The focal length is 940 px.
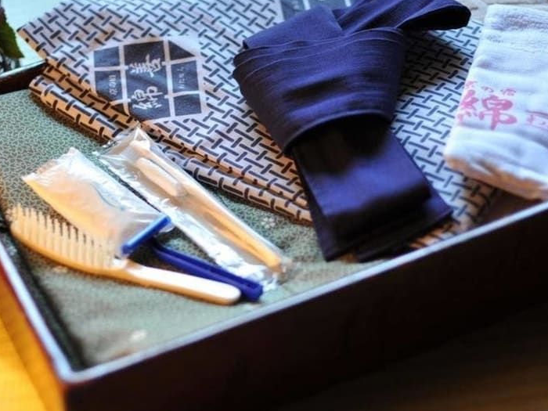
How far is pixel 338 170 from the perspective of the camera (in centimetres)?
92

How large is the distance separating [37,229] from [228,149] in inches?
8.5

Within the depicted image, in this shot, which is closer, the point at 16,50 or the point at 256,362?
the point at 256,362

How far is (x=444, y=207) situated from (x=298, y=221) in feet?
0.47

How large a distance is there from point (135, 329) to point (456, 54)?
1.68 feet

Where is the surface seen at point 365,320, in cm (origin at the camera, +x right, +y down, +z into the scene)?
(8, 10, 84)

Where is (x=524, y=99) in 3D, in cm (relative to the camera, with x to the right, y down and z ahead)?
(26, -11, 97)

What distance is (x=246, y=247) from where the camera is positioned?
907 millimetres

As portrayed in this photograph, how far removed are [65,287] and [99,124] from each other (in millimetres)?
238

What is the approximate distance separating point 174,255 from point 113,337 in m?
0.12

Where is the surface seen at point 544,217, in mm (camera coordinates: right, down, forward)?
(248, 11, 859)

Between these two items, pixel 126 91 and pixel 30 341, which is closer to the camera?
pixel 30 341

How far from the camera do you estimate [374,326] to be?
33.6 inches

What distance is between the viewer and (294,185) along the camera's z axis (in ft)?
3.11

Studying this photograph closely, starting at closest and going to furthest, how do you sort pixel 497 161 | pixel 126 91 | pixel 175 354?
pixel 175 354, pixel 497 161, pixel 126 91

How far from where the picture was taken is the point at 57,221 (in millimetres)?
918

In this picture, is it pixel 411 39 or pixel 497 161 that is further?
pixel 411 39

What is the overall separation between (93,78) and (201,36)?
139mm

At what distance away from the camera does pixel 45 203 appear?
94cm

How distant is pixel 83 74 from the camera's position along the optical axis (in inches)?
41.9

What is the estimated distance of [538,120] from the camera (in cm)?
94

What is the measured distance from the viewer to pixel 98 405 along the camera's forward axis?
75 cm

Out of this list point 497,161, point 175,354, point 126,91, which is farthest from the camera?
point 126,91
